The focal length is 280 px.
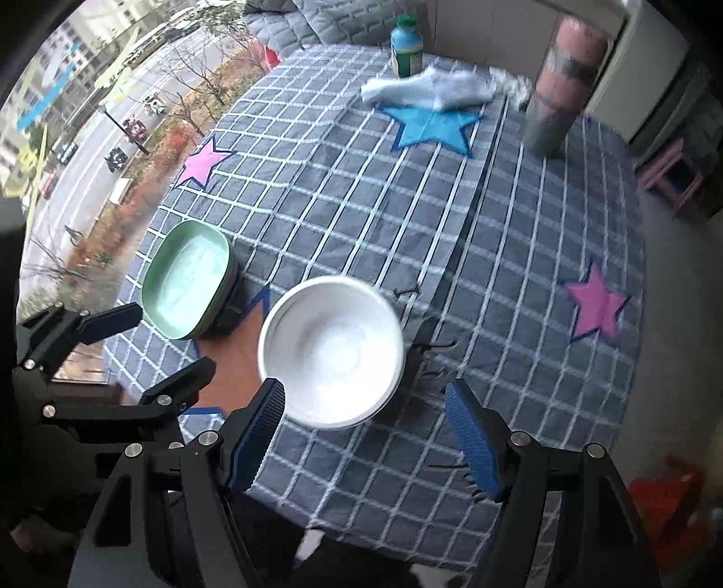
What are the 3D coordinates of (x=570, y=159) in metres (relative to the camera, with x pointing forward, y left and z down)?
(0.288, -0.315, -0.220)

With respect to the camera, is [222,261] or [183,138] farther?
[183,138]

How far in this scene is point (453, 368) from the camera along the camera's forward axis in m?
0.252

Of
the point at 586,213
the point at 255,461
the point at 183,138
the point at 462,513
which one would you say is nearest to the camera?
the point at 255,461

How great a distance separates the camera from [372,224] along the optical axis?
293mm

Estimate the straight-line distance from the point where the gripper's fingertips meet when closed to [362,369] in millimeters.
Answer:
114

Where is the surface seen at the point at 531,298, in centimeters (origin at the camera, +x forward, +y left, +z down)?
(25.7, -17.9, -0.7)

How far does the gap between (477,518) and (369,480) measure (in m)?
0.128

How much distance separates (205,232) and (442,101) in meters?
0.376

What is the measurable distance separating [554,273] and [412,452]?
0.244 m

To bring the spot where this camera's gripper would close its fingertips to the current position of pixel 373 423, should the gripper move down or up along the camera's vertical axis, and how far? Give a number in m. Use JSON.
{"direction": "down", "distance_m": 0.076}

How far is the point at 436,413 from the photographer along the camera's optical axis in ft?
0.804

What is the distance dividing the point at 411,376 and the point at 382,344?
4.9cm

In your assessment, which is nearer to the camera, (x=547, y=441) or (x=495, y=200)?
(x=547, y=441)

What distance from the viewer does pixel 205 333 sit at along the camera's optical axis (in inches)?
11.37

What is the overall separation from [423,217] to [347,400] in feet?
0.663

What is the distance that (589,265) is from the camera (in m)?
0.255

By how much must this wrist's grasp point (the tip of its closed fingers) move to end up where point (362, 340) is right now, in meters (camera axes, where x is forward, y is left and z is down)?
(0.119, 0.000, -0.005)

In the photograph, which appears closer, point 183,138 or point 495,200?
point 495,200

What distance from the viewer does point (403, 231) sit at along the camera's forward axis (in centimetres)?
28.8

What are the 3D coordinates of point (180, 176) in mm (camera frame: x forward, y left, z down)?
(352, 299, -213)

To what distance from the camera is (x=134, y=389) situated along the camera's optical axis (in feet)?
0.922

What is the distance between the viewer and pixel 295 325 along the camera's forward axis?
24.9cm

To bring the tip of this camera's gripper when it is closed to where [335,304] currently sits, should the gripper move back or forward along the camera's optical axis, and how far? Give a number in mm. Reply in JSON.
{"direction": "forward", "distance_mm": 118}

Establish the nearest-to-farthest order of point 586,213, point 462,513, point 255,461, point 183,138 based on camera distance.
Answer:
1. point 255,461
2. point 462,513
3. point 586,213
4. point 183,138

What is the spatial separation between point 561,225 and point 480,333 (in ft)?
0.597

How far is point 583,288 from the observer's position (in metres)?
0.251
